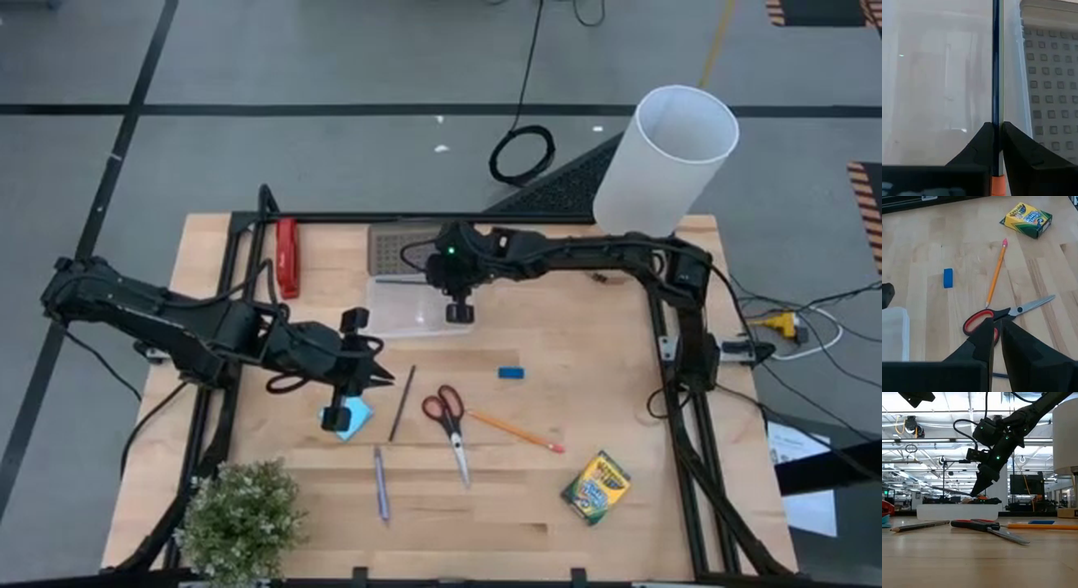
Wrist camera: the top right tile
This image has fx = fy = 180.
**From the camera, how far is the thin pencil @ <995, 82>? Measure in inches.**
roughly 4.0 inches

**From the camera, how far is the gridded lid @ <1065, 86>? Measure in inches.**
roughly 8.0 inches

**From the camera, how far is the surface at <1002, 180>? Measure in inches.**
roughly 3.6 inches

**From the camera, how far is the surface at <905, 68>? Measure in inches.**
roughly 6.9 inches

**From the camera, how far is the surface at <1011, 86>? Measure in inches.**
roughly 7.4 inches

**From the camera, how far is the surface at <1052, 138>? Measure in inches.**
roughly 7.2 inches

